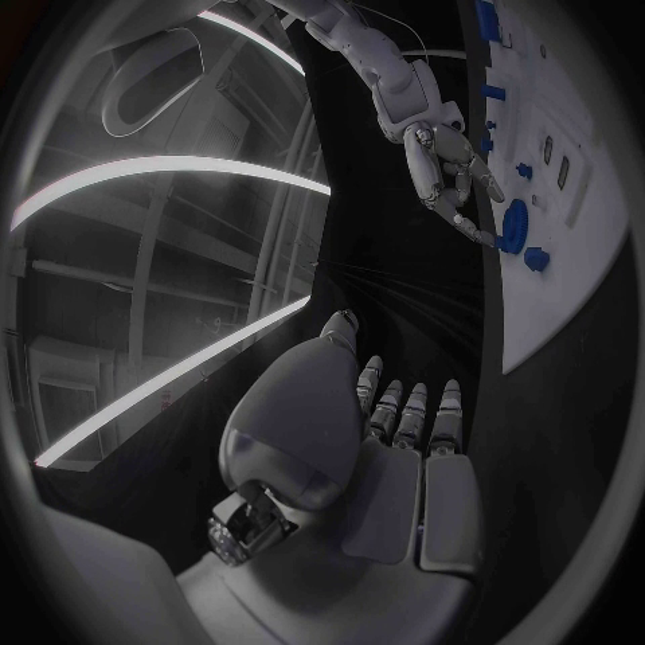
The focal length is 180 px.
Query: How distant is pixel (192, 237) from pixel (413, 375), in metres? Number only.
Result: 2.203
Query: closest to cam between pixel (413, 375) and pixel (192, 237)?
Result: pixel (413, 375)
